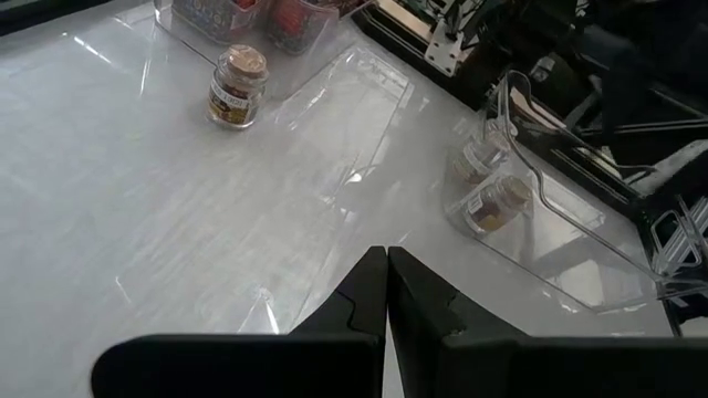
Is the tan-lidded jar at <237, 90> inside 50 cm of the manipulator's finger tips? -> yes
